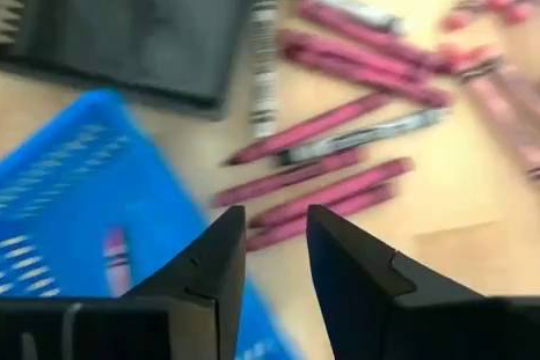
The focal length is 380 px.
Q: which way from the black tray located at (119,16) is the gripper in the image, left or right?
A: right
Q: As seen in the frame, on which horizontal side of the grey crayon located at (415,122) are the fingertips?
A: left
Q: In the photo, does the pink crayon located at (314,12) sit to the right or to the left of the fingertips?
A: right
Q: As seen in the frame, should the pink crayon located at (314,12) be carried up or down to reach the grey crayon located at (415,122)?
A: down
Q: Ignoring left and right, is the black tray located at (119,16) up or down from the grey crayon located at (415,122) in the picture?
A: up
